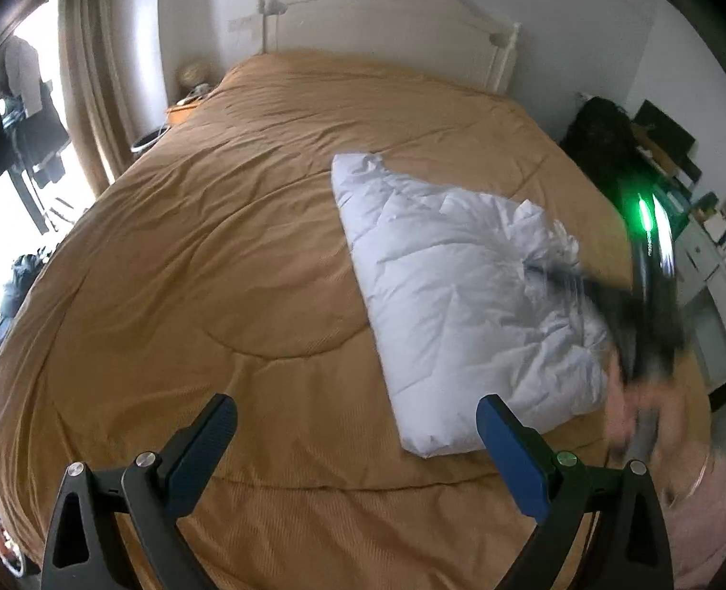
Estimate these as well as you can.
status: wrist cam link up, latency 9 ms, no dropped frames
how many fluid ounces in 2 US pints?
There are 32 US fluid ounces in 2 US pints.
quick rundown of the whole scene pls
It's a bedroom with a bed under a tan-brown cover and a puffy white fabric item lying on it. A hand at the right holds a dark device with a green light, and two open gripper jaws show at the bottom. There's a white headboard at the back, a curtain on the left and a cluttered desk area on the right.
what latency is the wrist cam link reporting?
The wrist cam link is reporting 9 ms of latency.
How far is the white padded garment seen at x=458, y=296 from me, looking through this camera?
276 mm
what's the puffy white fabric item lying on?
It's lying on the tan-brown cover on the bed.
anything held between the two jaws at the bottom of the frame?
No, nothing between them
